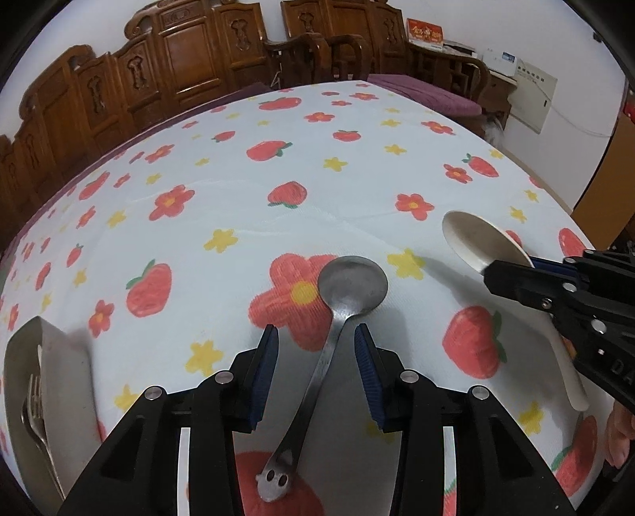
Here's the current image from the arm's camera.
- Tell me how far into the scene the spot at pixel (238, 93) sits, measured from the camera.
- Around 775 mm.
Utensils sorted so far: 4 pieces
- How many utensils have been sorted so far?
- 4 pieces
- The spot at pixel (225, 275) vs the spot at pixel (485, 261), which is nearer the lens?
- The spot at pixel (485, 261) is closer.
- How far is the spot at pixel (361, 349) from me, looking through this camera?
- Roughly 103 mm from the viewpoint.
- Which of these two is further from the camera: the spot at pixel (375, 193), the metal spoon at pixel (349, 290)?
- It's the spot at pixel (375, 193).
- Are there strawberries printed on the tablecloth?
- Yes, there are.
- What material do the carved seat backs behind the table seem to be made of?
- Brown wood
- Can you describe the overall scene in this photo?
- A table covered with a fruit-and-flower patterned cloth holds some utensils and a pale container, with black gripper jaws reaching in from the bottom and right edges. Carved wooden seating lines the far side of the table against a white wall.
